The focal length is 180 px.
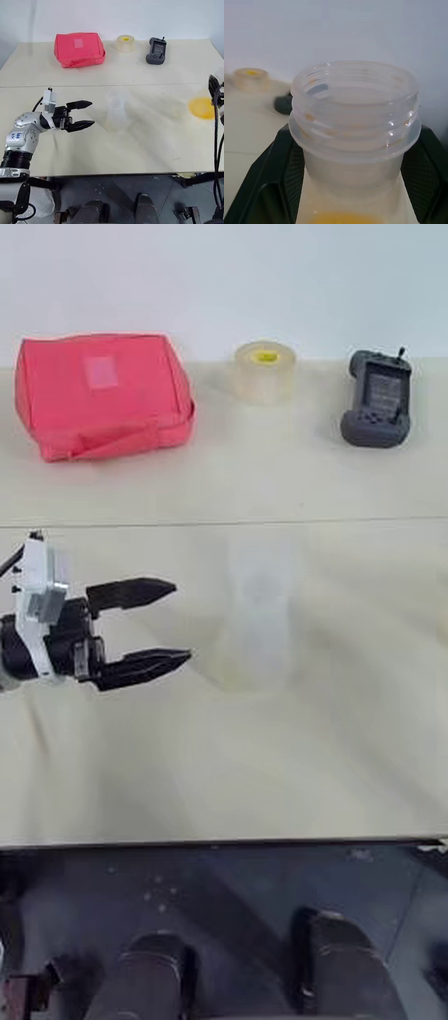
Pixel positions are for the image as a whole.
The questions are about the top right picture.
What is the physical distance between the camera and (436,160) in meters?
0.060

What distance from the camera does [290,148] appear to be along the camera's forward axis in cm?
6.5

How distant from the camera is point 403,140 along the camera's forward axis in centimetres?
6.6

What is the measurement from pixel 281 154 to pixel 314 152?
11 mm

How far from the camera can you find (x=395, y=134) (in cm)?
6.5

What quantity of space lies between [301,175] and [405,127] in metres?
0.044

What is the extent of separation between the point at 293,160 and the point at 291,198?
0.044 feet

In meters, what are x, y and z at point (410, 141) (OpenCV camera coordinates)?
(0.027, 0.011, 0.066)

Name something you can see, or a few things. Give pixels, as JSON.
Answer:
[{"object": "larger clear flask", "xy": [354, 125]}, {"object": "orange liquid", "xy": [343, 217]}]

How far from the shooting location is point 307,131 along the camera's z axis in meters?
0.067

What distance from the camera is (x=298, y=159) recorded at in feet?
0.224

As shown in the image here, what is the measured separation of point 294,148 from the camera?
6.6 centimetres

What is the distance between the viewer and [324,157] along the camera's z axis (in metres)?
0.064

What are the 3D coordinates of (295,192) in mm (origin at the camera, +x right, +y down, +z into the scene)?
(-15, 29, 67)
